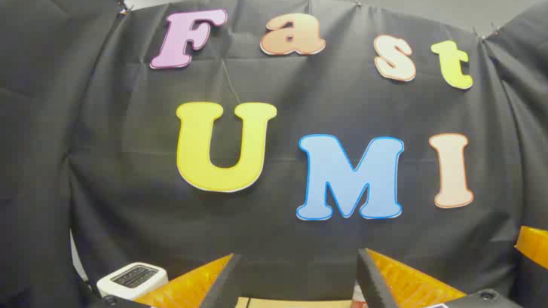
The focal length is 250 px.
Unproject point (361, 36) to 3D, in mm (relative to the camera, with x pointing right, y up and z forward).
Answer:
(349, 549, 832)

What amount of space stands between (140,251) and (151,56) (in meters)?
0.875

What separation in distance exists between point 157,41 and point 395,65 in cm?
99.5

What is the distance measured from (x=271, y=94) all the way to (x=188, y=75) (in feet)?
1.077

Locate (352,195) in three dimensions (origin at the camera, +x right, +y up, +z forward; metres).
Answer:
(0.246, -0.151, 0.725)

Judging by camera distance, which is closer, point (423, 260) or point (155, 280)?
point (155, 280)

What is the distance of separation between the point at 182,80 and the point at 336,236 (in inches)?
32.27

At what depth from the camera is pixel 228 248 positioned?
0.739m

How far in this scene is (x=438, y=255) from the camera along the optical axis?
0.682 m

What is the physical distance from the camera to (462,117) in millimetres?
746

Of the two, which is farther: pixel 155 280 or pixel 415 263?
pixel 415 263

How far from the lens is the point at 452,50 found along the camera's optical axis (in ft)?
2.656

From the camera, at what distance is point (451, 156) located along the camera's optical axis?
0.715 metres

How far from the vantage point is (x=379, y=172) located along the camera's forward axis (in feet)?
2.383

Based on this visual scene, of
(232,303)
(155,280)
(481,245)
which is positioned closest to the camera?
(232,303)

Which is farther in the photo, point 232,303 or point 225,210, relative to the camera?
point 225,210

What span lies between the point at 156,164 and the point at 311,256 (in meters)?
0.627

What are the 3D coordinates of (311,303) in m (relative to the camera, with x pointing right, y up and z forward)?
(0.118, -0.598, 0.690)

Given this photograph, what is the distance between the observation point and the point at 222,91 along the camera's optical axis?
0.805 metres

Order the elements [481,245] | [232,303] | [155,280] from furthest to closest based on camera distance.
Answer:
[481,245], [155,280], [232,303]

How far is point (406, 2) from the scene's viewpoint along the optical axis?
63.52 inches

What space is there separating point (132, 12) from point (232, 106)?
2.983 ft

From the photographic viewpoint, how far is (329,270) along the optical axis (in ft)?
2.361
